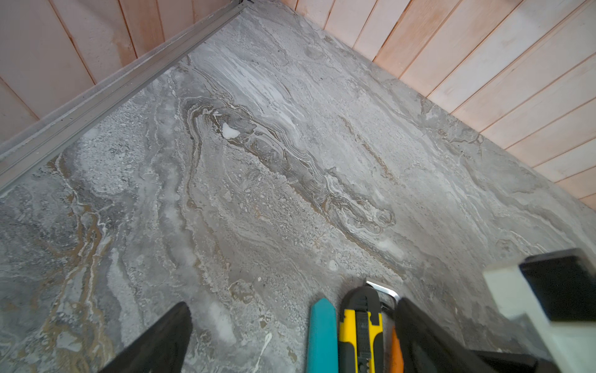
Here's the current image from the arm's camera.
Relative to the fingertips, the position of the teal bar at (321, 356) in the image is lower.
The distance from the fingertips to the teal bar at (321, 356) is 11 centimetres.
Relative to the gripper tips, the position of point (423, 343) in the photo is lower.
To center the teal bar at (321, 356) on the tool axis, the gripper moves 3 centimetres right and 10 centimetres down.
